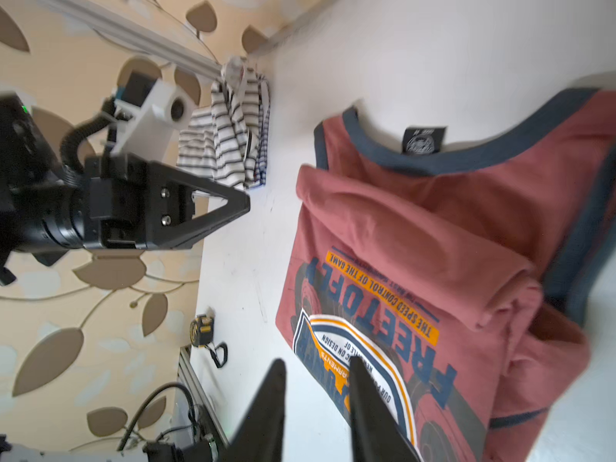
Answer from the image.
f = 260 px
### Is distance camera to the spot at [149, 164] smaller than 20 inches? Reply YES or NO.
YES

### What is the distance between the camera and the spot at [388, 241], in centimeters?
18.3 centimeters

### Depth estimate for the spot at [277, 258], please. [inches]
15.9 inches

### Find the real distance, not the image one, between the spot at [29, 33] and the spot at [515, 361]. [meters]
0.852 meters

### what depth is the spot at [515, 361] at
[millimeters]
152 millimeters

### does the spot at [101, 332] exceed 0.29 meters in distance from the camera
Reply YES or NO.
YES

